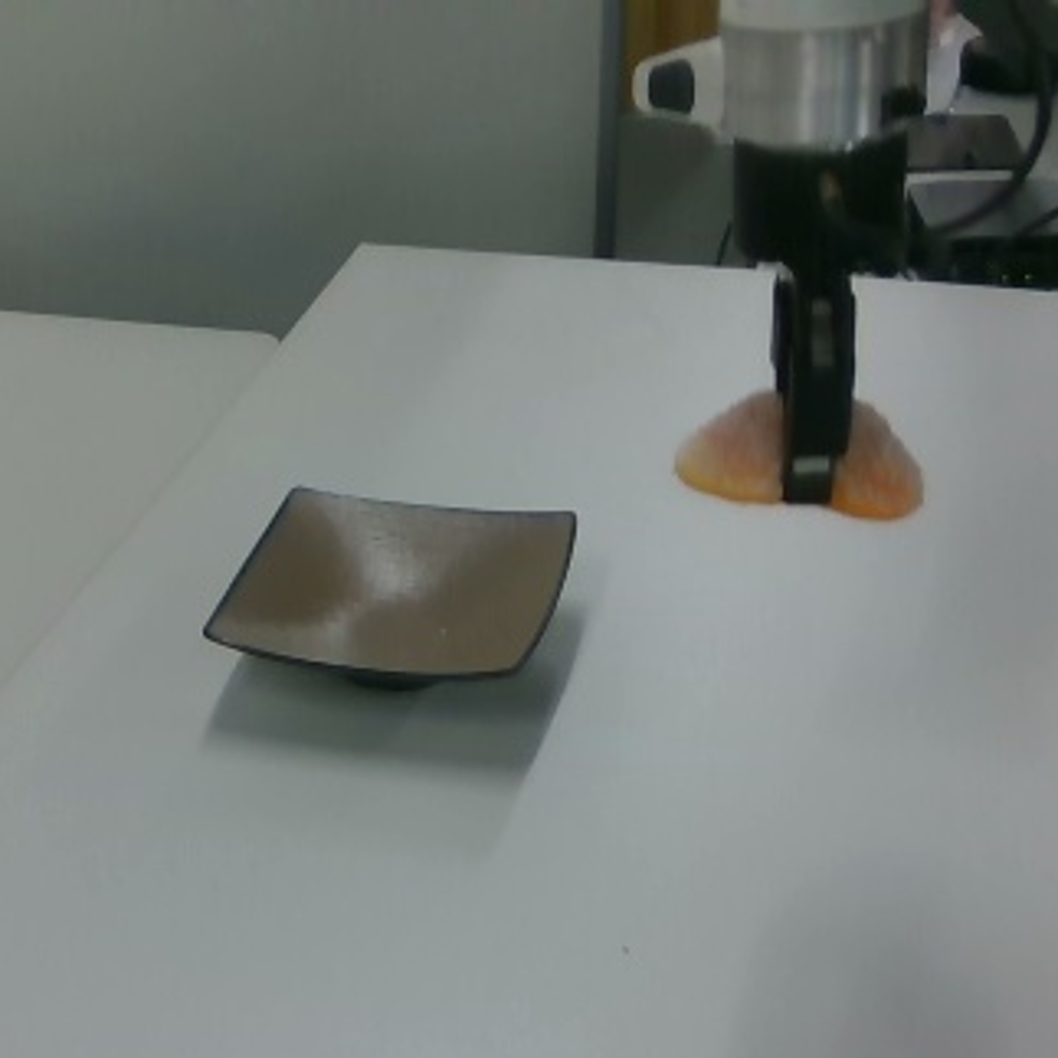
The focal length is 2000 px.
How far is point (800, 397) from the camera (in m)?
0.904
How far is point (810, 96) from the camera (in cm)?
84.6
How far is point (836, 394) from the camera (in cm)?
90.0
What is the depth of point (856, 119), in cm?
84.9
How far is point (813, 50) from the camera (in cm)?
83.5
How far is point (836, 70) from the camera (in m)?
0.838
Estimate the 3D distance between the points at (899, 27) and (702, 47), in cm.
8.8
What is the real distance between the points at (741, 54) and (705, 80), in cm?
3.2
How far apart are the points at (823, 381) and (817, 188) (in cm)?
8.3
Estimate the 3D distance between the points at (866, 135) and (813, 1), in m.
0.062
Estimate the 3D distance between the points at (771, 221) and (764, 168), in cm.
2.3
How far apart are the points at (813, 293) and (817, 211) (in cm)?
3.7
